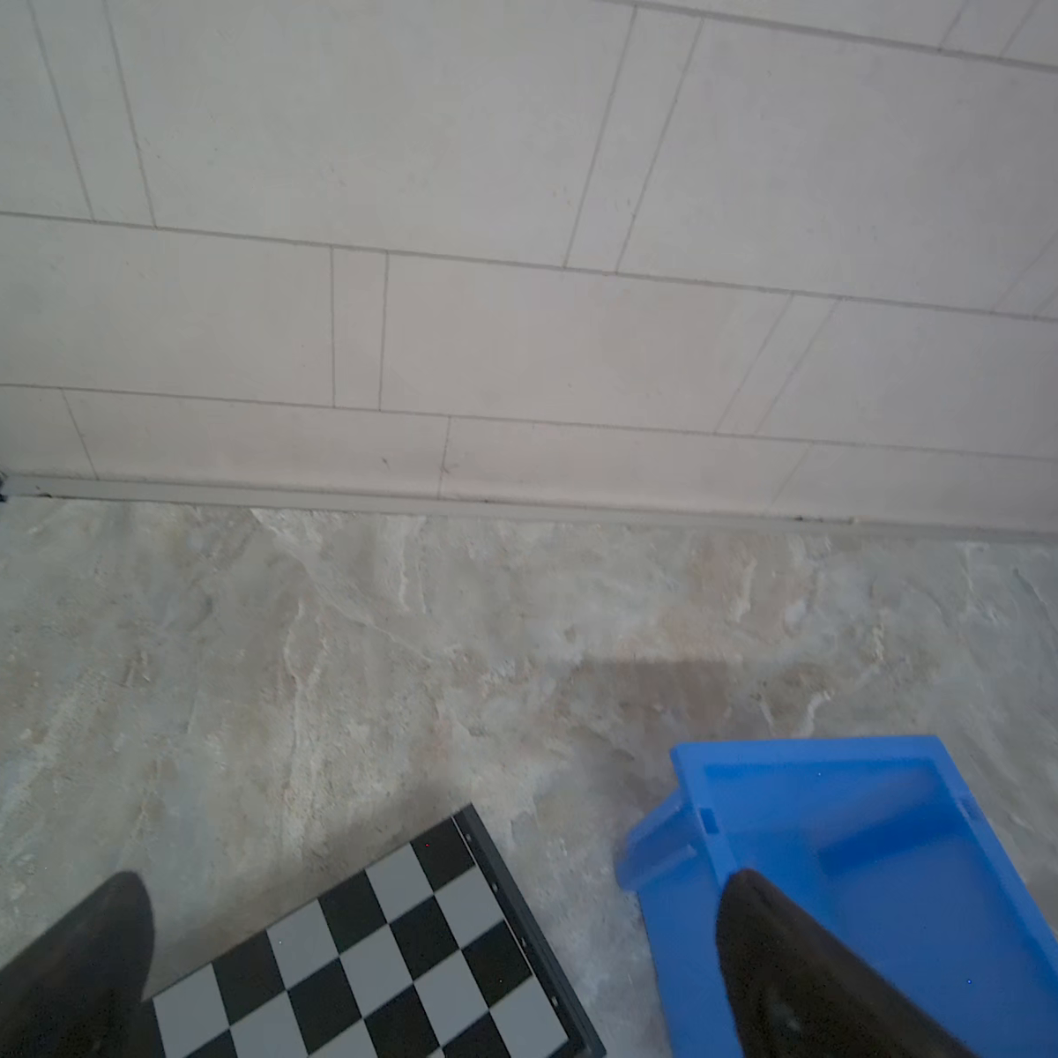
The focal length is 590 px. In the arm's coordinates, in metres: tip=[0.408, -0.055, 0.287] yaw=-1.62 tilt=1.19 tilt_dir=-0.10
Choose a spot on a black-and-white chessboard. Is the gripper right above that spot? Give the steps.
Black-and-white chessboard: pixel (405, 967)
Where the gripper would land: (382, 1019)
Error right in the image ≈ 0.010 m
Error up in the image ≈ 0.019 m
Image right, in the arm's axes = (cos(yaw), sin(yaw)) = (cos(-1.62), sin(-1.62)) = (-0.049, -0.999)
Image up, in the arm's axes = (-sin(yaw), cos(yaw)) = (0.999, -0.049)
Move = error right · image right + error up · image up = 0.010 · (-0.049, -0.999) + 0.019 · (0.999, -0.049) = (0.018, -0.011) m
Goal = tip + move = (0.408, -0.055) + (0.018, -0.011) = (0.426, -0.066) m
Length of the move = √(0.018² + (-0.011)²) = 0.021 m
Lined up (within 0.02 m)? 0.021 ≥ 0.02, so no
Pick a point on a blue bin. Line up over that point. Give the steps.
Blue bin: pixel (852, 817)
Where the gripper would land: (382, 1019)
Error right in the image ≈ 0.281 m
Error up in the image ≈ 0.095 m
Image right, in the arm's axes = (cos(yaw), sin(yaw)) = (cos(-1.62), sin(-1.62)) = (-0.049, -0.999)
Image up, in the arm's axes = (-sin(yaw), cos(yaw)) = (0.999, -0.049)
Move = error right · image right + error up · image up = 0.281 · (-0.049, -0.999) + 0.095 · (0.999, -0.049) = (0.081, -0.285) m
Goal = tip + move = (0.408, -0.055) + (0.081, -0.285) = (0.489, -0.340) m
Length of the move = √(0.081² + (-0.285)²) = 0.296 m
Lined up to begin with (within 0.02 m)? 0.296 ≥ 0.02, so no
